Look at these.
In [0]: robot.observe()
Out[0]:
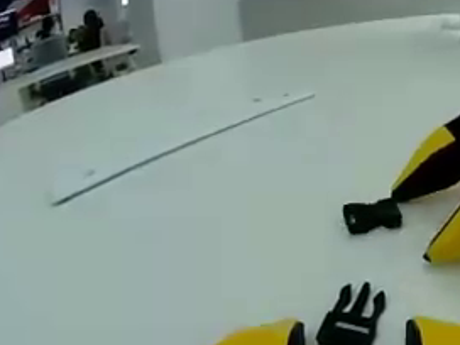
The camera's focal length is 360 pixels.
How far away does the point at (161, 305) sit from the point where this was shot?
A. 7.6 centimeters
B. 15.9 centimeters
B
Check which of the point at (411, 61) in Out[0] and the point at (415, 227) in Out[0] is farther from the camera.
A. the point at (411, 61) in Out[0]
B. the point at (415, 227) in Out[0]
A
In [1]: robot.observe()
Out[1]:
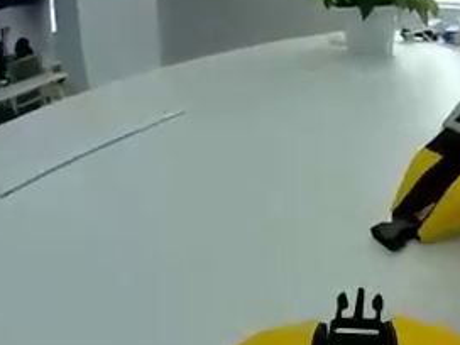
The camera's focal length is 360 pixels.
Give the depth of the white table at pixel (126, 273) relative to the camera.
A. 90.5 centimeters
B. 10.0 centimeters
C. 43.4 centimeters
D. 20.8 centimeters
D
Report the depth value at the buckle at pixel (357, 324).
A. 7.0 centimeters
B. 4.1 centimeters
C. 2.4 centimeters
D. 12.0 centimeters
D
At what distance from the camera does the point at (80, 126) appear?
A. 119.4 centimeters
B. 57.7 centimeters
B
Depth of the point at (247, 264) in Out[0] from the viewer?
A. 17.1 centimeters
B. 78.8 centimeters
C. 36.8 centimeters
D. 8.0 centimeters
A
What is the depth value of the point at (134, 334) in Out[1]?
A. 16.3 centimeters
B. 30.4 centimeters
A
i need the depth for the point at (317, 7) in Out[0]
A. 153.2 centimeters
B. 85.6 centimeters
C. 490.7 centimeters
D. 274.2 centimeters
D
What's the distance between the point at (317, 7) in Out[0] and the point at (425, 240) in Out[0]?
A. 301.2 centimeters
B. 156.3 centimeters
A
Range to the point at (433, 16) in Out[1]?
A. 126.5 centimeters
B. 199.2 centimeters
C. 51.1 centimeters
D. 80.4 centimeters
D
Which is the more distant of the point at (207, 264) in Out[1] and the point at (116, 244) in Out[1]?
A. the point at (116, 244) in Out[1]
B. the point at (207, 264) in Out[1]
A
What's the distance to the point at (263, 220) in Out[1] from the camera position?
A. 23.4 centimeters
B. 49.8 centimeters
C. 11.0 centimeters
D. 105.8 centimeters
A
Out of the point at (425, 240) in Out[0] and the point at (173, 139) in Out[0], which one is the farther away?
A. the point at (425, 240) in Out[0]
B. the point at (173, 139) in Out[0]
B
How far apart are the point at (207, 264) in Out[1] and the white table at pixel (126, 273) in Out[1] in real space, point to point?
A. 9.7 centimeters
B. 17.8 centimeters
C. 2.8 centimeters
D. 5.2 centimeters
D
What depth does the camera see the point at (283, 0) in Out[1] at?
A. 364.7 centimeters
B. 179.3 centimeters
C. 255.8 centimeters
C
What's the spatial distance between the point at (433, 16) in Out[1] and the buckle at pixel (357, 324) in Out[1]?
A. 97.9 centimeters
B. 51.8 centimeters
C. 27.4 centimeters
A
